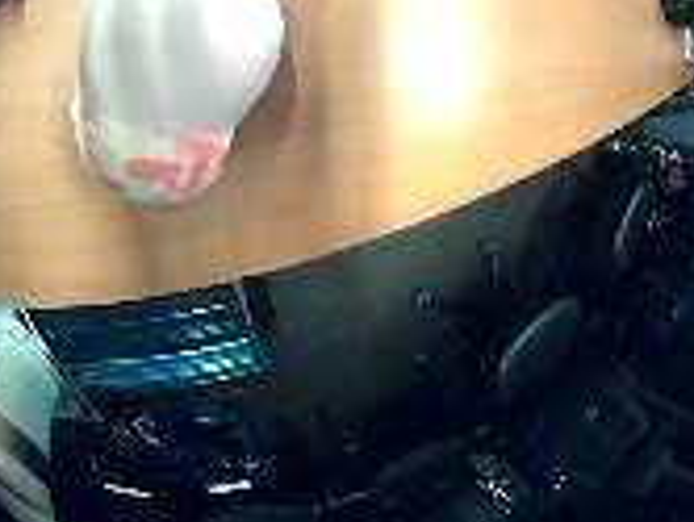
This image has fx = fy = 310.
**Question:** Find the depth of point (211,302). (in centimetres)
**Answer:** 33 cm.

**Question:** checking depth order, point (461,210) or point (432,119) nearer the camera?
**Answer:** Point (432,119).

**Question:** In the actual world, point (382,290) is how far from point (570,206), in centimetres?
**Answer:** 142 cm.

